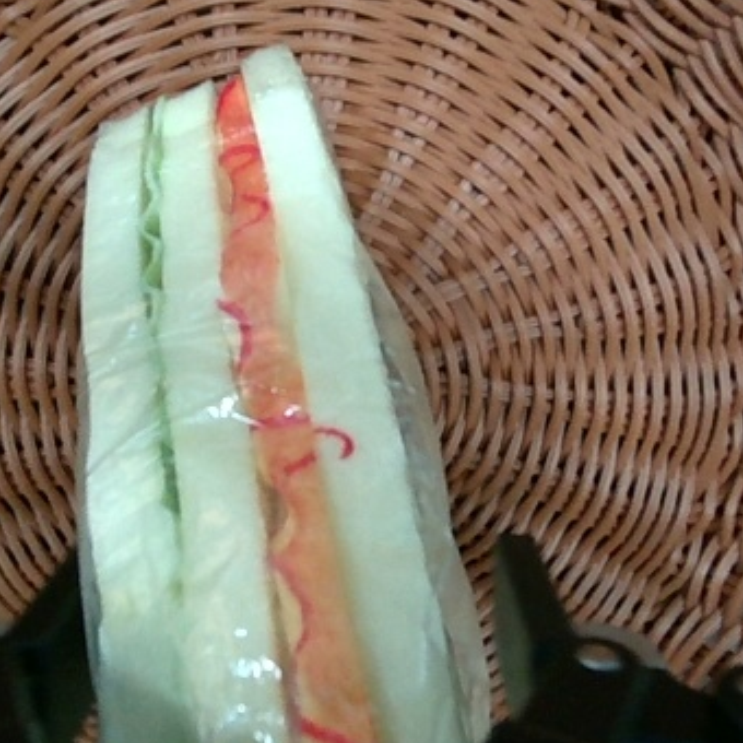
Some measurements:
the reddish-brown wicker basket at <665, 97> forward distance from tips along the approach axis = 5cm
lateral and vertical TCP move to the reddish-brown wicker basket at <665, 97> = Right 8cm / up 9cm
